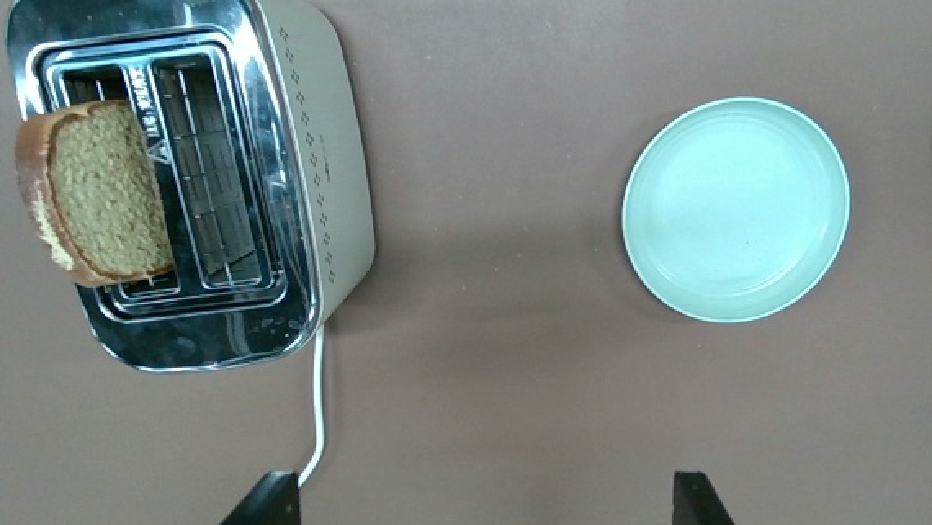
[request] How far does the hand need to go straight ahead to be even with the toaster at (319, 156)? Give it in centimeters.
[reply] 26.7 cm
[request] How should I move, left or right, to get my gripper in line with the toaster at (319, 156)?
[reply] left
[request] The toaster at (319, 156): how far above or below the gripper axis, as the wrist camera sees it? Give it in centimeters.
[reply] 9.9 cm up
